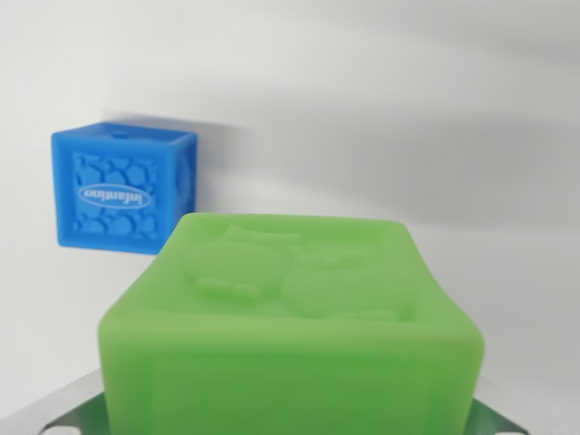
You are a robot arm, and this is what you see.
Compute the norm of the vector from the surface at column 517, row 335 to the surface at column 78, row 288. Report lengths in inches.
10.6
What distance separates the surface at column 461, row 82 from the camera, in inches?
9.6
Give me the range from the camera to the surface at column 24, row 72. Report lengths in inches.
9.6
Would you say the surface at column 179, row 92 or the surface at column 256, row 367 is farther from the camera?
surface at column 179, row 92
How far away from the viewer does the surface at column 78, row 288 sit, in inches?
10.9
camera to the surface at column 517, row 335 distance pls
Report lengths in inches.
11.2
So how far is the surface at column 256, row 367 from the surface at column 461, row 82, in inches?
8.6
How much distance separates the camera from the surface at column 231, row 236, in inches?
3.7
